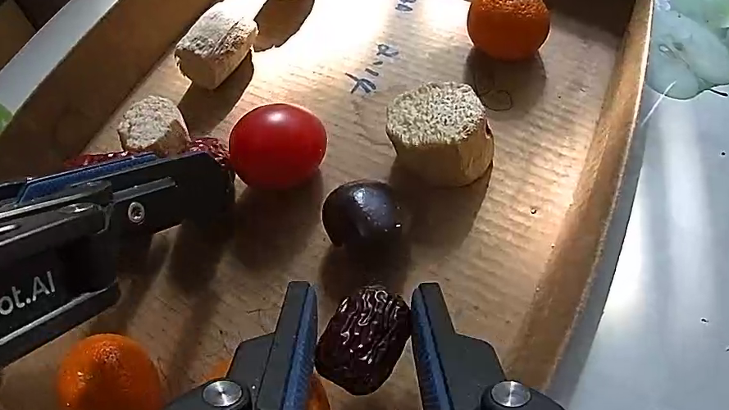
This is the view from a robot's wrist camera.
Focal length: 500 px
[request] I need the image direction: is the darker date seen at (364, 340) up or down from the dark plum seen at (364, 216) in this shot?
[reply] Down
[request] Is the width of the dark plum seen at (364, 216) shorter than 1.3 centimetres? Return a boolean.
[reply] False
